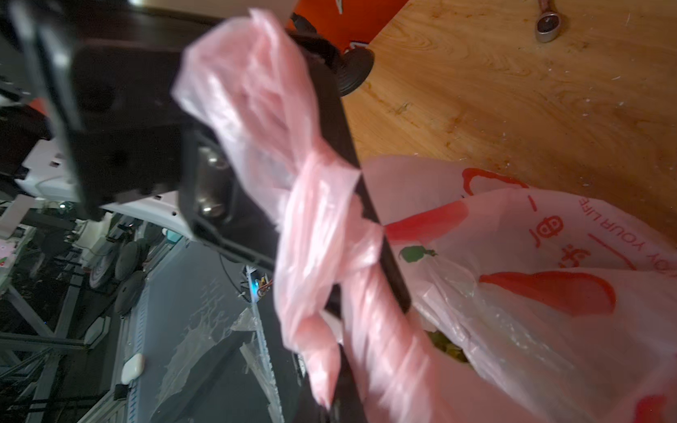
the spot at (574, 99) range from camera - 31.7 centimetres
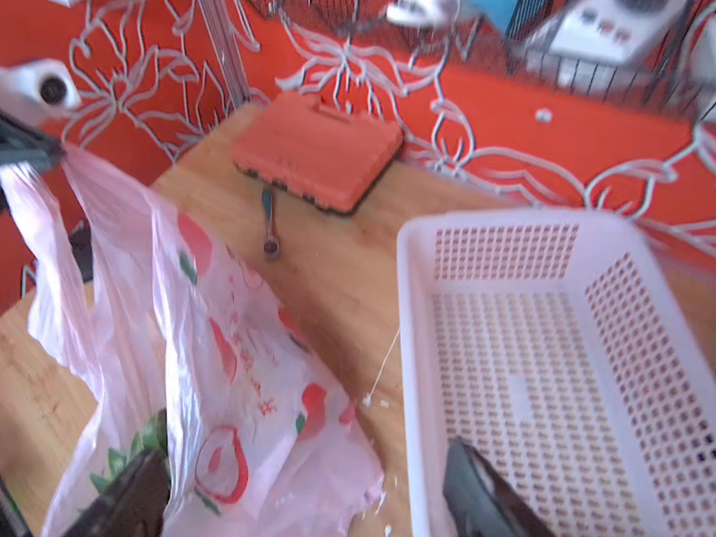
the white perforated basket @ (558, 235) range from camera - 52.6 centimetres
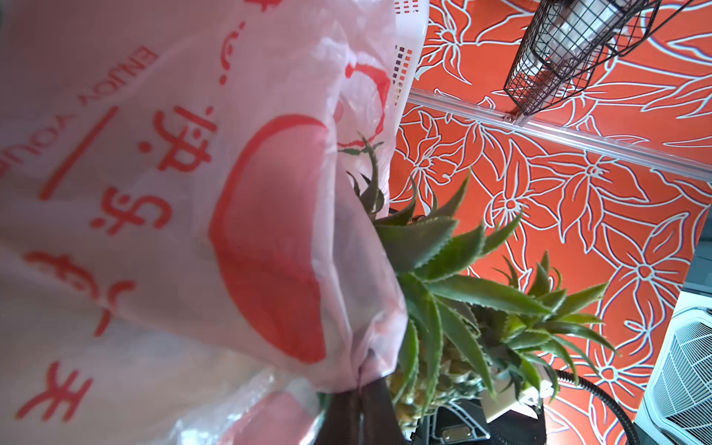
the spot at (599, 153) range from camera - 73.2 centimetres
